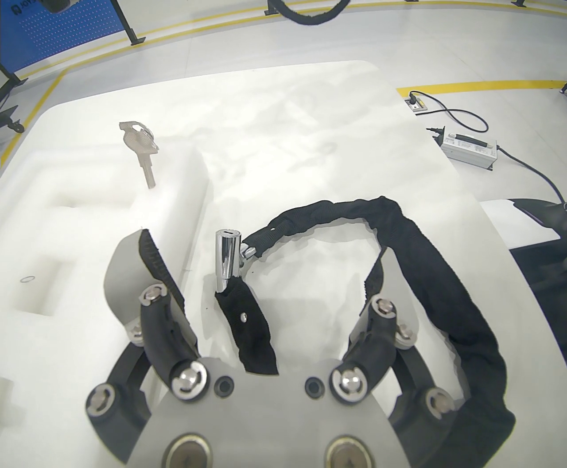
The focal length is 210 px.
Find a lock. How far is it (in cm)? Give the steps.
Location: (227, 255)
Opposite edges: (228, 229), (228, 280)
Span in pixels = 280 - 229 = 51 px
Physical span ≈ 3.9 cm
Distance from the camera = focal length · physical span / span in pixels = 210 · 3.9 / 51 = 16.1 cm
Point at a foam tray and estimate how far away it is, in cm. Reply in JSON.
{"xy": [52, 186], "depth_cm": 20.5}
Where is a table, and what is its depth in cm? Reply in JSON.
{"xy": [309, 132], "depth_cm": 27.0}
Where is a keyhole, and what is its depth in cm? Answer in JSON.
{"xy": [227, 232], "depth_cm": 15.7}
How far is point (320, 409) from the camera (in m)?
0.055
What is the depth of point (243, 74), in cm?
34.9
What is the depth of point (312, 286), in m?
0.177
